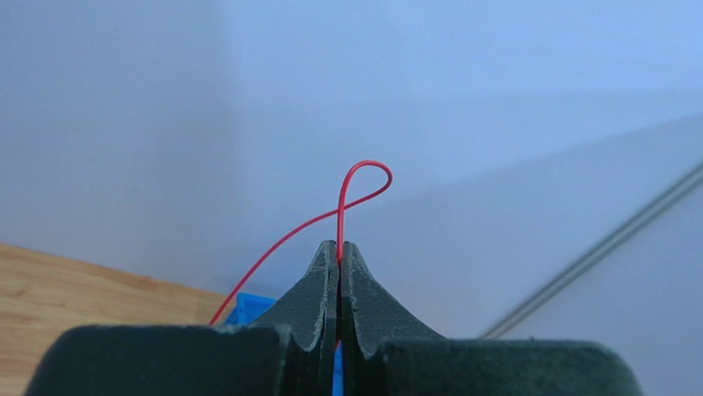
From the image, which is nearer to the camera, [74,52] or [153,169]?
[74,52]

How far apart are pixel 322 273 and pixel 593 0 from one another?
673 mm

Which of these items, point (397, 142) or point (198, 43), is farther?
point (397, 142)

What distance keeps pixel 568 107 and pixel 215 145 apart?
59.4 cm

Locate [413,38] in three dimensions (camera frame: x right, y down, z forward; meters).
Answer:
(0.087, -0.225, 0.573)

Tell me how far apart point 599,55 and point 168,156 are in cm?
69.6

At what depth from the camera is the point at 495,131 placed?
0.704 meters

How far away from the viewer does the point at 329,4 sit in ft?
1.708

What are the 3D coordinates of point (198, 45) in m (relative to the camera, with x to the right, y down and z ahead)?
(-0.198, -0.197, 0.517)

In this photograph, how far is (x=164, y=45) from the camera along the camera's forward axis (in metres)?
0.508

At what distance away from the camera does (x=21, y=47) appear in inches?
18.74

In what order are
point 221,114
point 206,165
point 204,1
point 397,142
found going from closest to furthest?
point 204,1 → point 221,114 → point 206,165 → point 397,142

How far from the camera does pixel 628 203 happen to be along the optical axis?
896 mm

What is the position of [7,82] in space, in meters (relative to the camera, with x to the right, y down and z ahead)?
(-0.437, -0.146, 0.497)

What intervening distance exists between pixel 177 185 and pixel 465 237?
577mm

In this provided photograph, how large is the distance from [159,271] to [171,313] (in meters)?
0.085

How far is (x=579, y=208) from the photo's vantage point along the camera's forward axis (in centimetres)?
87.5

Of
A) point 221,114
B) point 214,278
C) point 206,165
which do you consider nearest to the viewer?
point 221,114

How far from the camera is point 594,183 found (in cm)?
83.5

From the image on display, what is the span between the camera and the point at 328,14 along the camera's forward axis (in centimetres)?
52.8

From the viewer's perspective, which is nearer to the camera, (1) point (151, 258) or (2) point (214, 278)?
(1) point (151, 258)

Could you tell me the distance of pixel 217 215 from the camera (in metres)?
0.698

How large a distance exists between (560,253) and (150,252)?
2.939 ft
